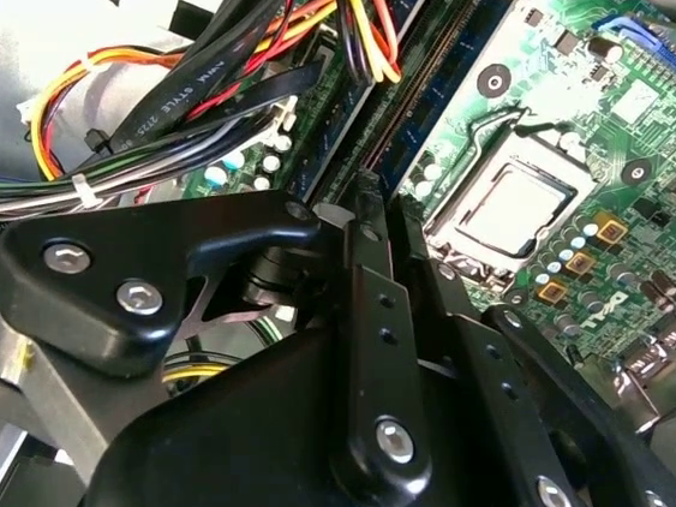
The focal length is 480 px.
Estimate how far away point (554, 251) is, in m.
0.204
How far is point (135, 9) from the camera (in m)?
0.107
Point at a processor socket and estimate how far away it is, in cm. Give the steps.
Position in the image: (518, 196)
Edges: (464, 255), (559, 148)
Size in the image = √((559 − 464)² + (255 − 148)²) = 143 px
Real size ≈ 5.5 cm
Depth = focal length × real size / size in the image = 480 × 5.5 / 143 = 18.5 cm
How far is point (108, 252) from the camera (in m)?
0.075
